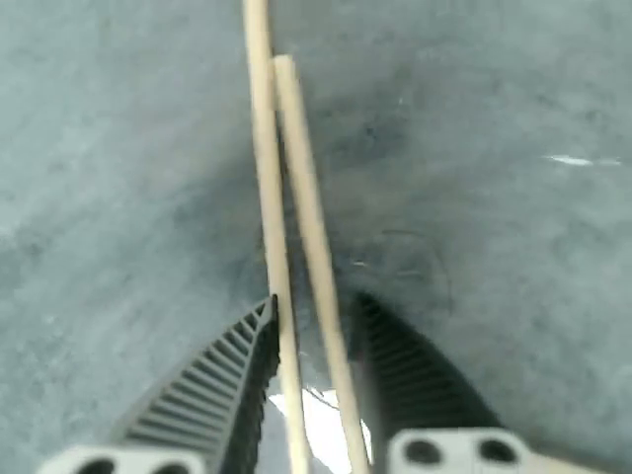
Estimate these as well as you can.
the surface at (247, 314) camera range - 109 mm
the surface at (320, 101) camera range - 109 mm
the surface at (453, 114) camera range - 107 mm
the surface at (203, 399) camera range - 87 mm
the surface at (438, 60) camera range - 105 mm
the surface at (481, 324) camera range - 116 mm
